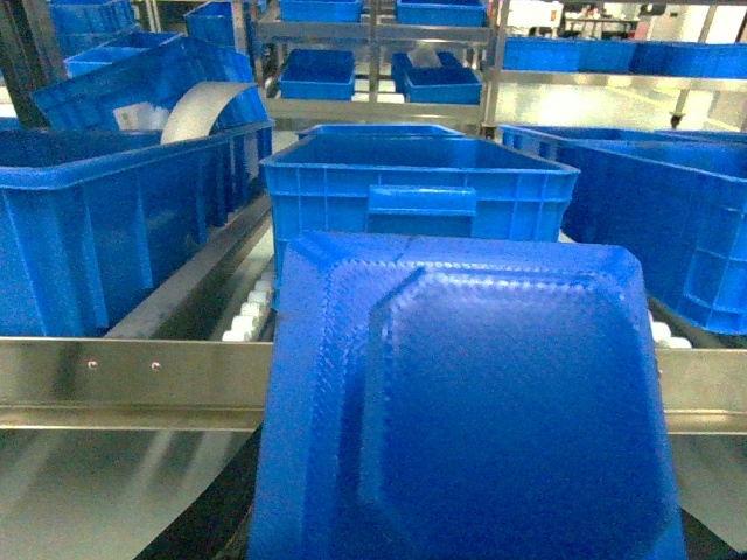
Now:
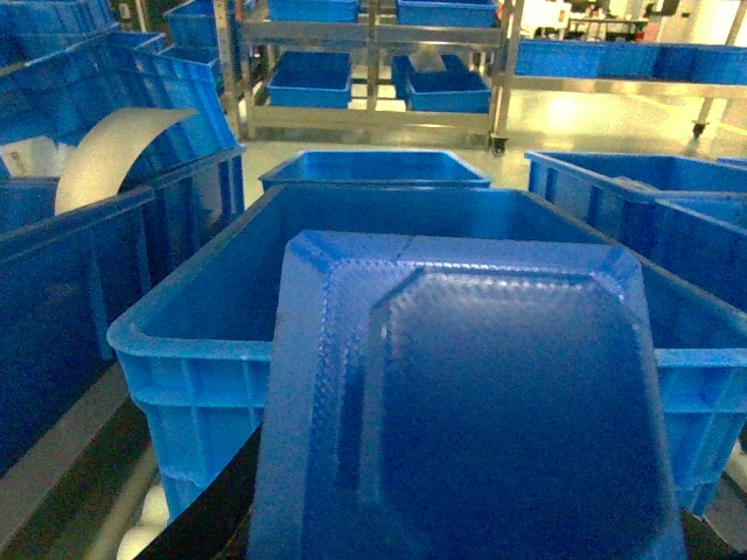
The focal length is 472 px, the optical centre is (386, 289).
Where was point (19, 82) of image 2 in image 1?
[134, 63]
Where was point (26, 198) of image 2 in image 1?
[139, 140]
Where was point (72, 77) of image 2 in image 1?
[170, 60]
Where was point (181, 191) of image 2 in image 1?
[236, 145]
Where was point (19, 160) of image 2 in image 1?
[127, 119]
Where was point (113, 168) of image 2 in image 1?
[204, 118]
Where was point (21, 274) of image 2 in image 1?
[172, 168]
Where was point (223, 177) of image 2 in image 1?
[259, 142]
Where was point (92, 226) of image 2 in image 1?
[199, 151]
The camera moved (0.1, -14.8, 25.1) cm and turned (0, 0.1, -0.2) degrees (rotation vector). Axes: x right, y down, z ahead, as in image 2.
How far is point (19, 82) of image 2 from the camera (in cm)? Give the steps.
Match in image 1: (134, 63)
Lens distortion: small
With the camera's turn undone = (134, 63) rotated by (0, -0.1, 0.2) degrees = (134, 62)
Parallax in x = 134 - 19 = 115 px
Pixels from centre = 134 - 386 = -252 px
Depth = (focal length × move right - pixels from centre × move ahead) / parallax = (472 × 0.1 - (-252) × 25.1) / 115 = (47.2 - (-6325.2)) / 115 = 6372.4 / 115 = 55.4 cm
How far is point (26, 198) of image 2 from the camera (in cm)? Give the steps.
Match in image 1: (139, 140)
Lens distortion: small
With the camera's turn undone = (139, 140) rotated by (0, -0.1, 0.2) degrees = (138, 139)
Parallax in x = 138 - 26 = 112 px
Pixels from centre = 138 - 386 = -248 px
Depth = (focal length × move right - pixels from centre × move ahead) / parallax = (472 × 0.1 - (-248) × 25.1) / 112 = (47.2 - (-6224.8)) / 112 = 6272 / 112 = 56.0 cm
